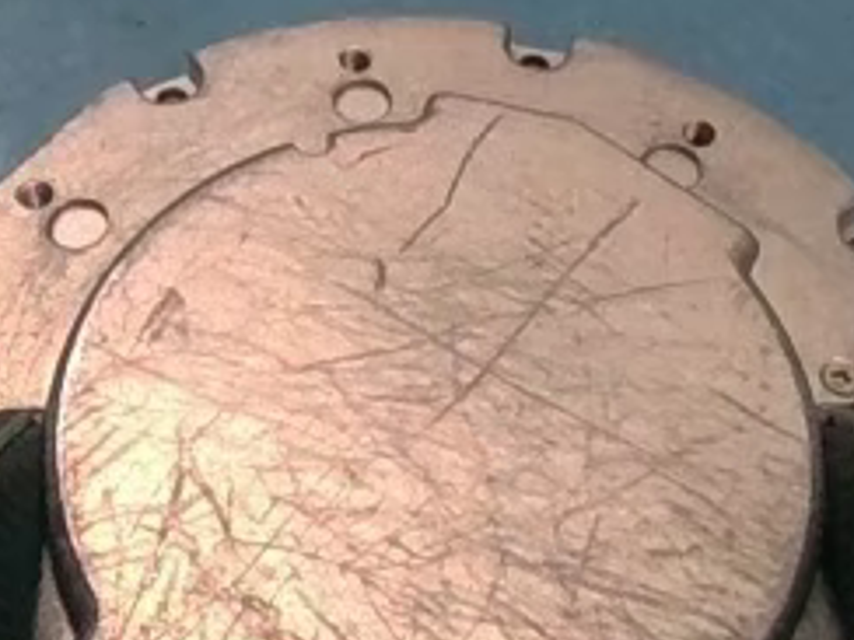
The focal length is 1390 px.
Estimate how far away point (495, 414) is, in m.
0.099
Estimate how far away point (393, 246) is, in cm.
10.8
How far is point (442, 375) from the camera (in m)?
0.101
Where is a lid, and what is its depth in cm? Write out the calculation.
Position in the image: (432, 477)
Endpoints: (66, 546), (806, 412)
Apparent span = √((806 − 66)² + (546 − 412)²) = 752 px
Physical span ≈ 5.4 cm
Distance = focal length × physical span / apparent span = 1390 × 5.4 / 752 = 10.0 cm
